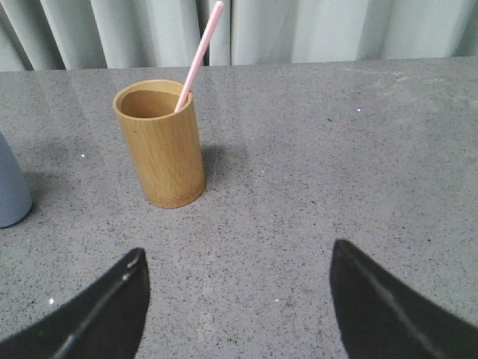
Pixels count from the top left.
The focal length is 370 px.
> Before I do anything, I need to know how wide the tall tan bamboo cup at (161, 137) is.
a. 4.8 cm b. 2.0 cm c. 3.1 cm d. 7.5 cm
d. 7.5 cm
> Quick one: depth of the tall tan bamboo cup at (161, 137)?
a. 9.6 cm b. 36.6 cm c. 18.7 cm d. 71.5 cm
b. 36.6 cm
